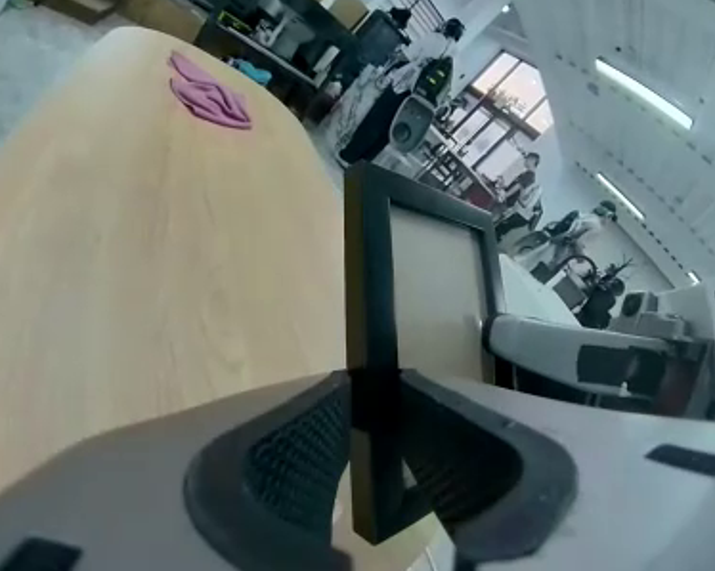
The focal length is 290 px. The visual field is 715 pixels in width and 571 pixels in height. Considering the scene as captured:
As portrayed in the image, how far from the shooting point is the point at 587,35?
187.8 centimetres

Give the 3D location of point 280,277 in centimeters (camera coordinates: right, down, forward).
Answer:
(-8.3, -0.7, 30.5)

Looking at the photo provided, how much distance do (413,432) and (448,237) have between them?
3.37 inches

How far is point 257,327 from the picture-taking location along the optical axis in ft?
0.813

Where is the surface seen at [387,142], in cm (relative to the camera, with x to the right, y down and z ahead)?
(23.5, -114.5, 211.7)

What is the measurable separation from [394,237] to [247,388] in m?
0.165

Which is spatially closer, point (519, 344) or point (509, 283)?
point (519, 344)

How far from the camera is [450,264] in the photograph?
0.433ft

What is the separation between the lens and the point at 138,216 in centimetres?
21.7

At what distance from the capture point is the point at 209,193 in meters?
0.300

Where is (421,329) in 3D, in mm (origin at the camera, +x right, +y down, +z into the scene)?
(27, 19, 123)

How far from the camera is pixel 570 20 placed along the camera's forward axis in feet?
6.141

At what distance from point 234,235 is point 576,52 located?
443.3 cm

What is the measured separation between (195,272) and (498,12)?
381.1 centimetres

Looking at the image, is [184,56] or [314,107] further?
[314,107]

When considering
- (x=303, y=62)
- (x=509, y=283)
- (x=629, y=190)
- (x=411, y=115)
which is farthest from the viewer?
(x=629, y=190)

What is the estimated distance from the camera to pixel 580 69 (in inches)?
99.40

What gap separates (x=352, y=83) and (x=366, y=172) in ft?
9.562

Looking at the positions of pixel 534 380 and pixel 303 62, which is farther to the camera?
pixel 303 62

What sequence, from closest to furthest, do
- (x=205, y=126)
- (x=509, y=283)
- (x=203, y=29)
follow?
(x=205, y=126), (x=509, y=283), (x=203, y=29)

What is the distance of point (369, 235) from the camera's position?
0.110 meters

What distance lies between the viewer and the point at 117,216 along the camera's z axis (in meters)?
0.201

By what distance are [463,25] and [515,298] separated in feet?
7.907
